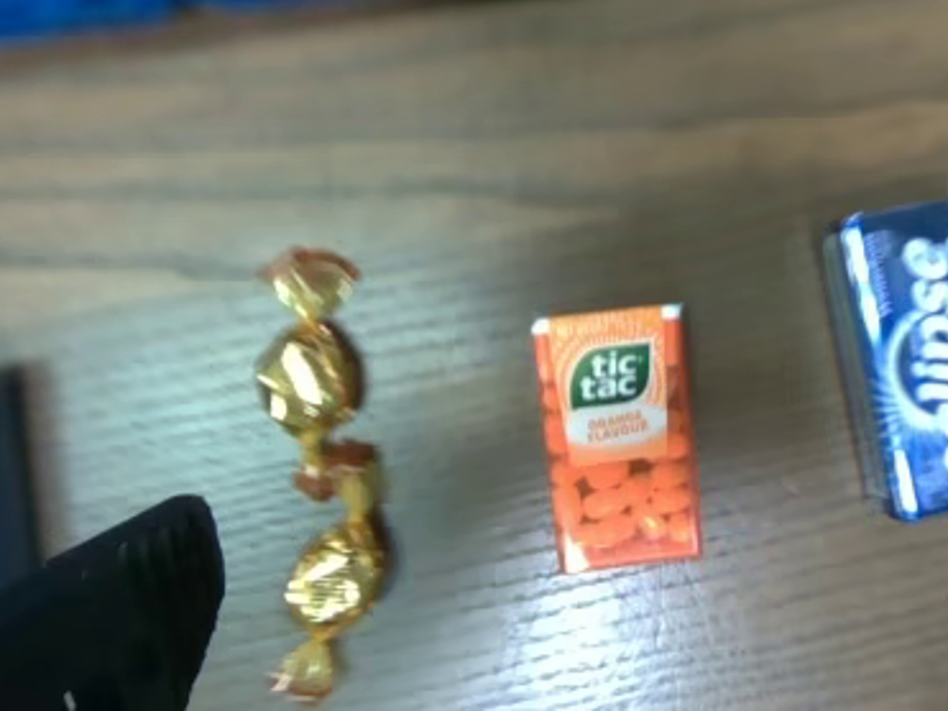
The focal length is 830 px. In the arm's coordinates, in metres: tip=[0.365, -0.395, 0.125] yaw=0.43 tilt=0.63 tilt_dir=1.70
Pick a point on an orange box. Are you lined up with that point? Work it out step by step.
Orange box: pixel (619, 438)
Where the gripper would land if it went straight down: (532, 446)
Offset right in the image ≈ 0.021 m
Offset up in the image ≈ 0.003 m
Image right, in the arm's axes = (cos(yaw), sin(yaw)) = (cos(0.43), sin(0.43)) = (0.909, 0.417)
Image up, in the arm's axes = (-sin(yaw), cos(yaw)) = (-0.417, 0.909)
Move = offset right · image right + offset up · image up = 0.021 · (0.909, 0.417) + 0.003 · (-0.417, 0.909) = (0.018, 0.011) m
New position = tip + move = (0.365, -0.395) + (0.018, 0.011) = (0.383, -0.384) m
Length of the move = √(0.018² + 0.011²) = 0.021 m
Lined up (within 0.02 m)? 0.021 ≥ 0.02, so no
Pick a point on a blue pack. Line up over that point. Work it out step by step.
Blue pack: pixel (933, 397)
Where the gripper would land if it went straight down: (532, 446)
Offset right in the image ≈ 0.100 m
Offset up in the image ≈ 0.015 m
Image right, in the arm's axes = (cos(yaw), sin(yaw)) = (cos(0.43), sin(0.43)) = (0.909, 0.417)
Image up, in the arm's axes = (-sin(yaw), cos(yaw)) = (-0.417, 0.909)
Move = offset right · image right + offset up · image up = 0.100 · (0.909, 0.417) + 0.015 · (-0.417, 0.909) = (0.085, 0.055) m
New position = tip + move = (0.365, -0.395) + (0.085, 0.055) = (0.450, -0.340) m
Length of the move = √(0.085² + 0.055²) = 0.101 m
Lined up before the move (within 0.02 m)? 0.101 ≥ 0.02, so no
